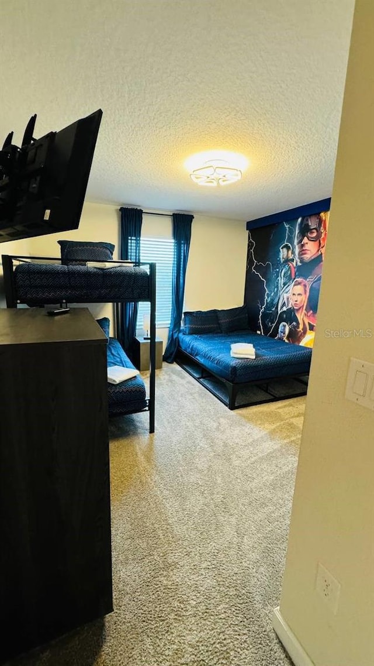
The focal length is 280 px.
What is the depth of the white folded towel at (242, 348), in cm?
327.8
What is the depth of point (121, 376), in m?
2.564
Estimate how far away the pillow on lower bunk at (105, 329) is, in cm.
369.2
